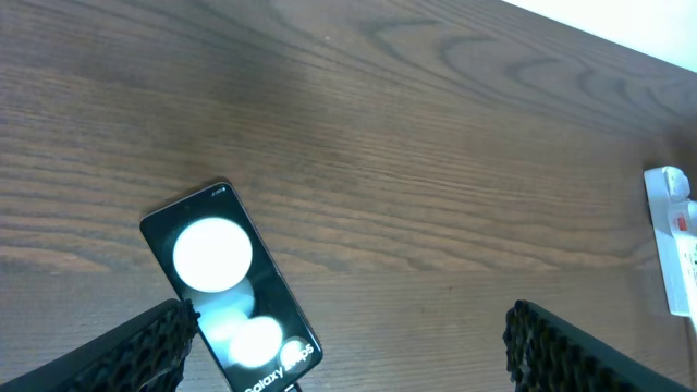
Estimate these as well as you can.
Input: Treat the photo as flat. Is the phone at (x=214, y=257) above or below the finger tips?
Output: above
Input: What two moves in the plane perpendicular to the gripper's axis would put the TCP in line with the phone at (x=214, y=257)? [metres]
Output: 0.102 to the left, then 0.085 down
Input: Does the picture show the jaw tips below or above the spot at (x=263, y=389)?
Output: above
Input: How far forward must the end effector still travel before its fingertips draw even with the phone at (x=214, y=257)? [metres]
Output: 0.146
